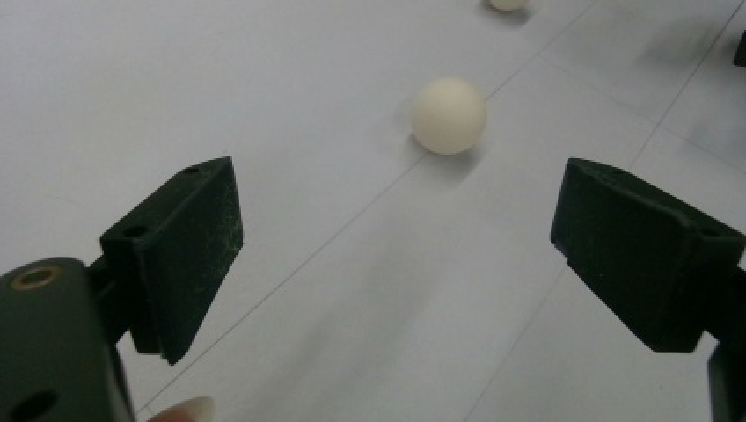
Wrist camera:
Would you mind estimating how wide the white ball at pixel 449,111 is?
Looks like 1.5 inches.
